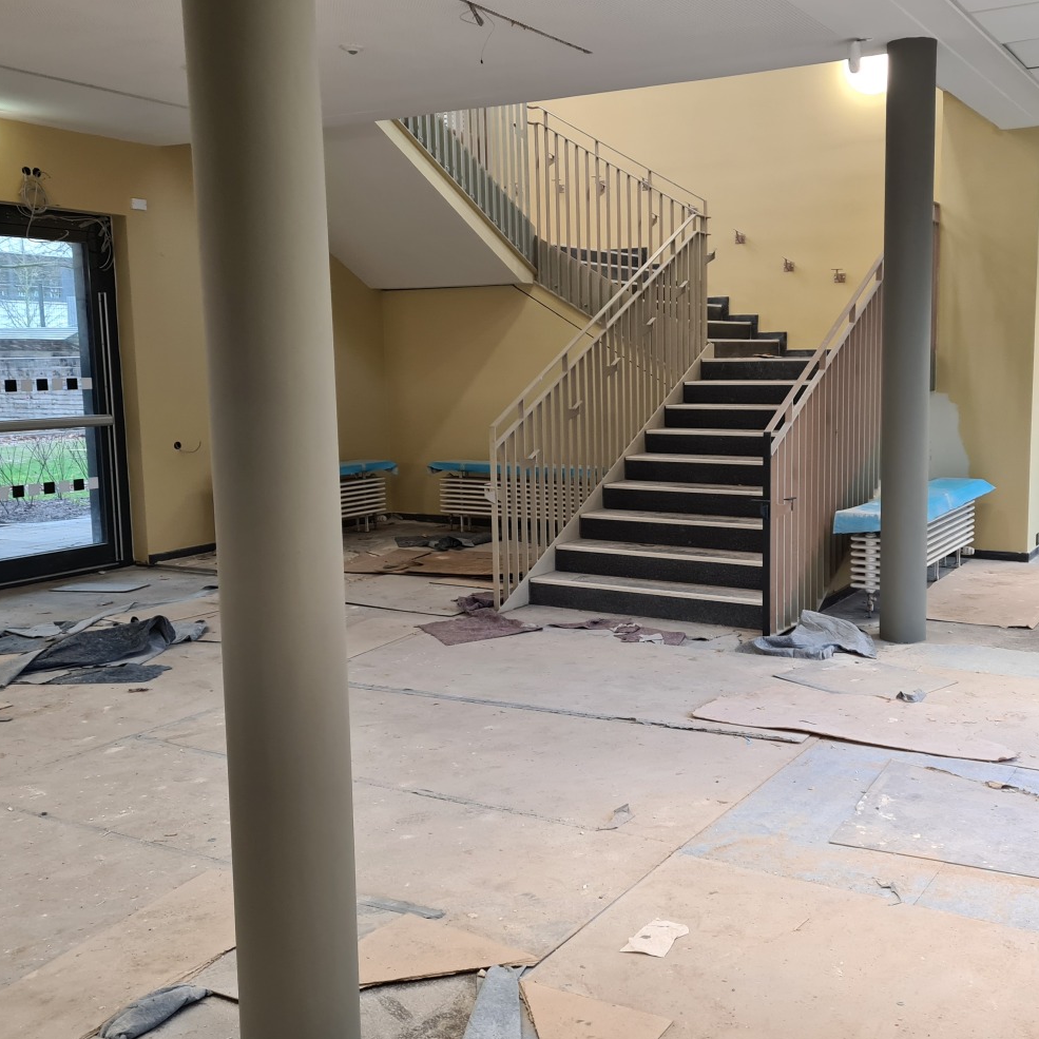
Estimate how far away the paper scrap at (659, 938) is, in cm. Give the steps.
Edge pixels: (621, 950), (689, 929)
Real size ≈ 19.0 cm
Size in the image = √((689 − 621)² + (950 − 929)²) = 71 px
Focal length ≈ 1190 px
Distance = focal length × real size ÷ size in the image = 1190 × 19.0 ÷ 71 = 318.5 cm
